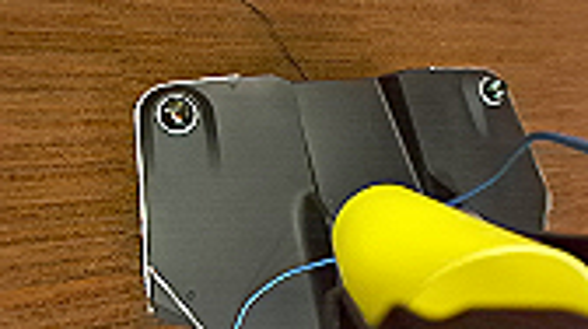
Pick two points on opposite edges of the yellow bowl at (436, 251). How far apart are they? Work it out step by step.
Physical span ≈ 8.9 cm
Edge pixels: (338, 257), (547, 246)
Apparent span = √((547 − 338)² + (257 − 246)²) = 209 px
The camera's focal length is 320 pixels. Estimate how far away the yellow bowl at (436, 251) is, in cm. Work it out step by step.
Distance = focal length × physical span ÷ apparent span = 320 × 8.9 ÷ 209 = 13.6 cm
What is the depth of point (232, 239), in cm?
40.2
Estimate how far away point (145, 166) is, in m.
0.407
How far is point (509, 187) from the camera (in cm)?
54.2
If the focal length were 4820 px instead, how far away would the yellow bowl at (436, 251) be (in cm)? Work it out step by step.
Distance = focal length × physical span ÷ apparent span = 4820 × 8.9 ÷ 209 = 205.3 cm
